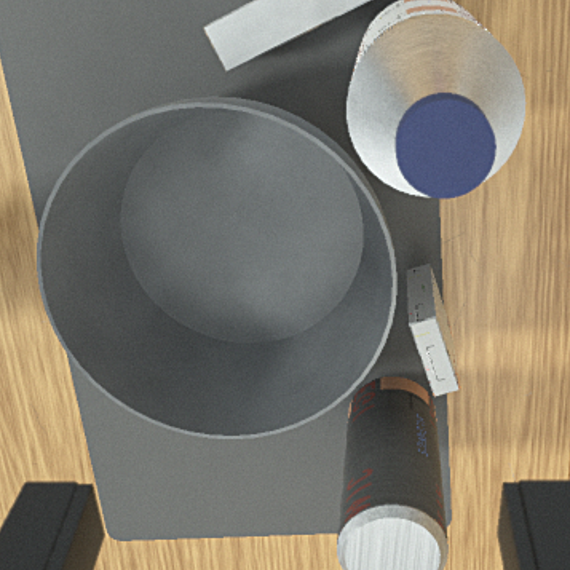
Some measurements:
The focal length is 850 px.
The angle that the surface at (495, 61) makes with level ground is 64 deg.
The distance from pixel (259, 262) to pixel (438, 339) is 123 millimeters.
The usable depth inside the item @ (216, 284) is 76 millimeters.
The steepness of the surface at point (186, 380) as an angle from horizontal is 78 deg.
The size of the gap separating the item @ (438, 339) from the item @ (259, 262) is 9 millimeters.
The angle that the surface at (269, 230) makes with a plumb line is 90 deg.
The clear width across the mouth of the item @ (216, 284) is 170 millimeters.
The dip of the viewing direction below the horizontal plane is 67 deg.
